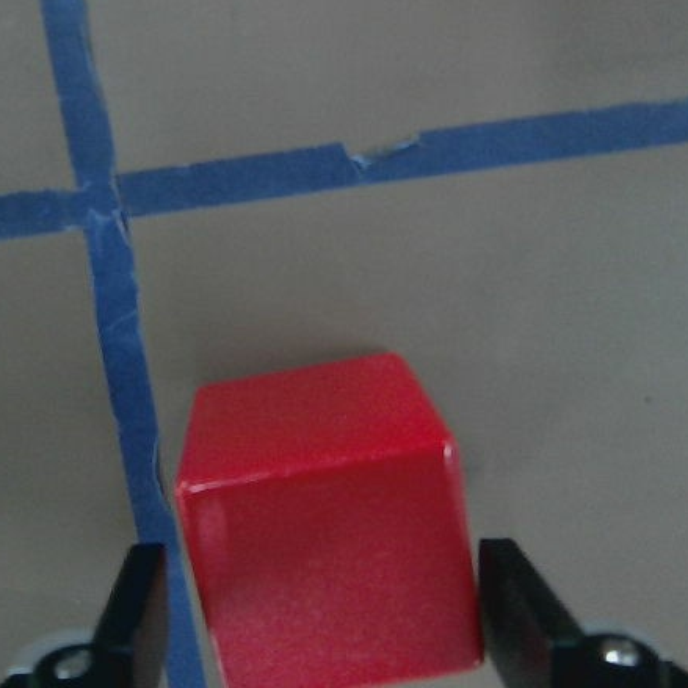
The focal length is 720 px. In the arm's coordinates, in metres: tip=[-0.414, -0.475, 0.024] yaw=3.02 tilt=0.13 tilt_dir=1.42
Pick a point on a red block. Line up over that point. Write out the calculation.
Red block: pixel (318, 491)
Where the gripper would land: (319, 574)
Gap right in the image ≈ -0.002 m
Gap up in the image ≈ 0.035 m
Image right, in the arm's axes = (cos(yaw), sin(yaw)) = (cos(3.02), sin(3.02)) = (-0.993, 0.121)
Image up, in the arm's axes = (-sin(yaw), cos(yaw)) = (-0.121, -0.993)
Move = gap right × image right + gap up × image up = -0.002 × (-0.993, 0.121) + 0.035 × (-0.121, -0.993) = (-0.002, -0.035) m
Target = tip + move = (-0.414, -0.475) + (-0.002, -0.035) = (-0.416, -0.510) m
Length of the move = √((-0.002)² + (-0.035)²) = 0.035 m
Lined up already (within 0.02 m)? 0.035 ≥ 0.02, so no
